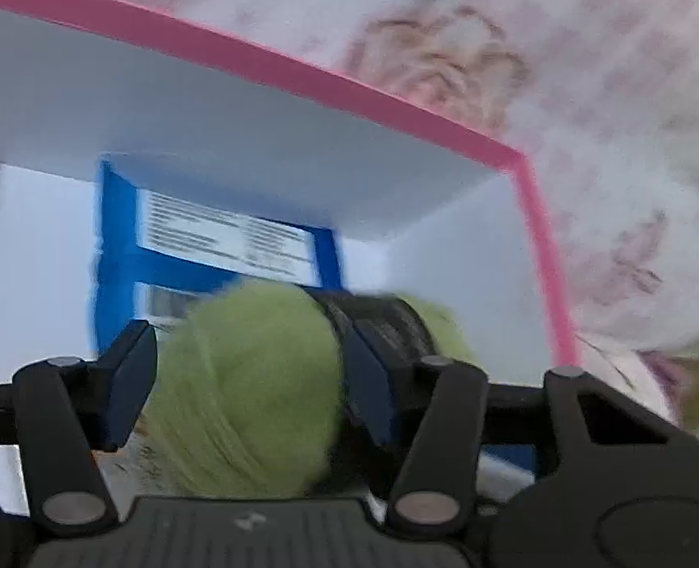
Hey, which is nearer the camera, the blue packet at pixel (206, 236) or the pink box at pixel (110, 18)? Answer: pink box
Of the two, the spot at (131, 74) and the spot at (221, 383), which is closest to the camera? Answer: spot at (221, 383)
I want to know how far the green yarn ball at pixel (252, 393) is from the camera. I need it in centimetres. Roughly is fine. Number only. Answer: 13
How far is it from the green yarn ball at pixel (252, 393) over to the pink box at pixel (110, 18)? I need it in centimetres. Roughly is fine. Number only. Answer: 11
